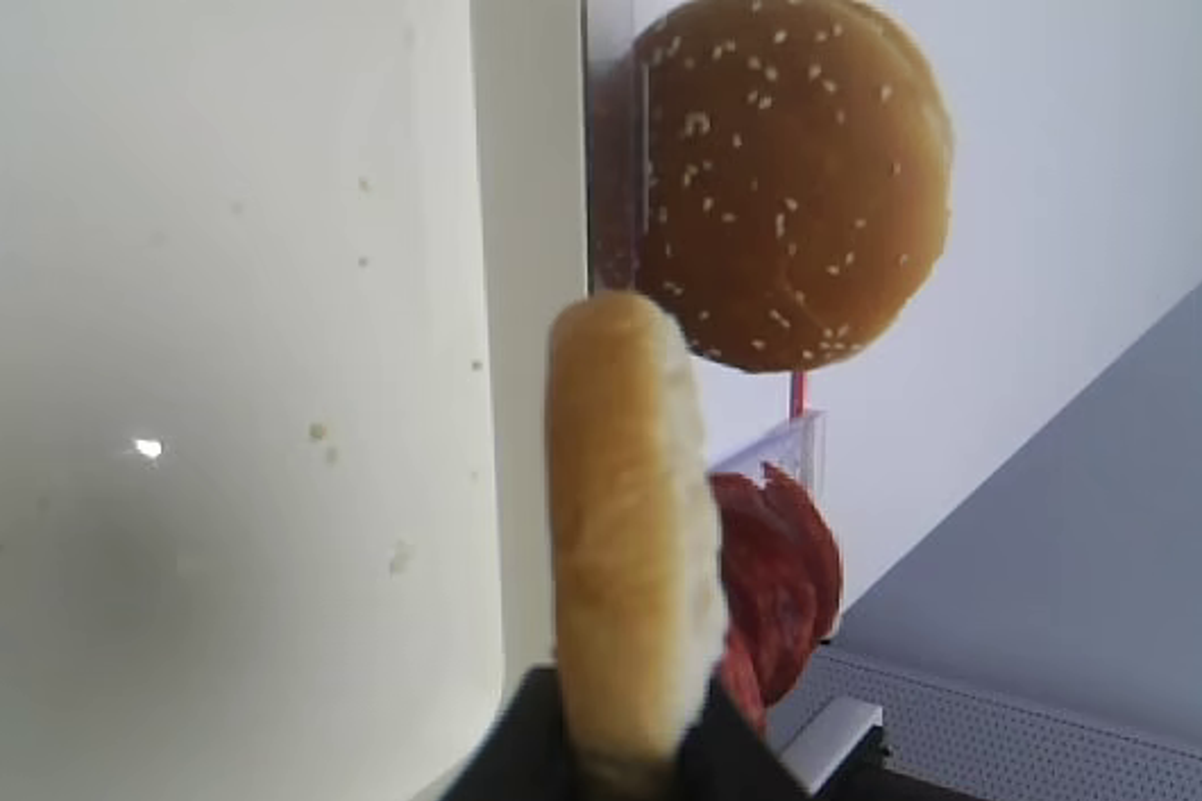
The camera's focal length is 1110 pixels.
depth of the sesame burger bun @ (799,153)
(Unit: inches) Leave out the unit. 9.7
